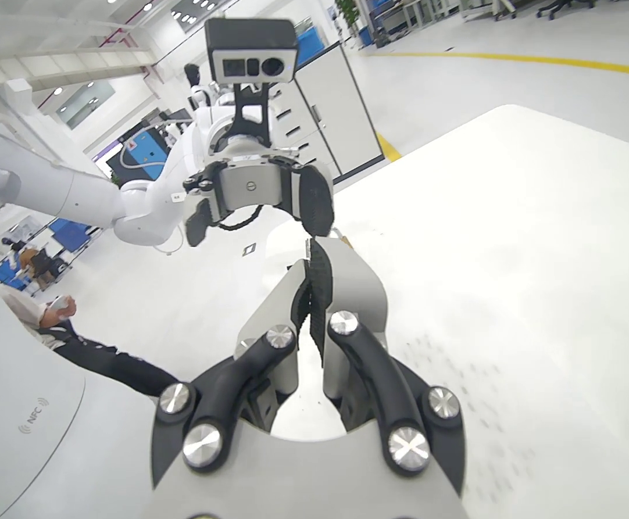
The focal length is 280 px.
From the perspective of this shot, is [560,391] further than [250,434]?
Yes

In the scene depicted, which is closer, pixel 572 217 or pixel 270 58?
pixel 270 58

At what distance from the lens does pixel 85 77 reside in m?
5.00

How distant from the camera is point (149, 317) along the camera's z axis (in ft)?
7.88

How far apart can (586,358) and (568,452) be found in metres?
0.08

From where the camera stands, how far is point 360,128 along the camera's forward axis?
2.20 m

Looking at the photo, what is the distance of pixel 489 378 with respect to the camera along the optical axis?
0.25m

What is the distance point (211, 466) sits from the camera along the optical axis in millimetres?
59

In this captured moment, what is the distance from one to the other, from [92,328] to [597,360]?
3819 millimetres

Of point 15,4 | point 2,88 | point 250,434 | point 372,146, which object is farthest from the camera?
point 2,88

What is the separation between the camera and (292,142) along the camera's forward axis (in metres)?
2.20

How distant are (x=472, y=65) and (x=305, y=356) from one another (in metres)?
3.65

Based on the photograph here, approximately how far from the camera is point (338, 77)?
6.510 feet

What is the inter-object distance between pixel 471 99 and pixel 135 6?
22.502 feet

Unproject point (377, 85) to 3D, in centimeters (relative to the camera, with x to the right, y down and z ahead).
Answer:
(91.5, -249.6, 398.3)

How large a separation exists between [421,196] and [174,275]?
285.0 centimetres

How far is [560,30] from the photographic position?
2.49 meters

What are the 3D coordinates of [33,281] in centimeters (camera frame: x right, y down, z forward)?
(-475.9, 37.7, 418.9)

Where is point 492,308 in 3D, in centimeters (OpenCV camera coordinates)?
(18.4, 5.0, 29.4)

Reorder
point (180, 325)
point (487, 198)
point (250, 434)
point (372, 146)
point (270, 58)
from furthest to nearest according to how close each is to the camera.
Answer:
1. point (372, 146)
2. point (180, 325)
3. point (487, 198)
4. point (270, 58)
5. point (250, 434)

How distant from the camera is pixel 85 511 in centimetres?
26.3

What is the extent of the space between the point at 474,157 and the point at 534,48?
312.6 centimetres

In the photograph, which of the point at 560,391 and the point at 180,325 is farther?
the point at 180,325
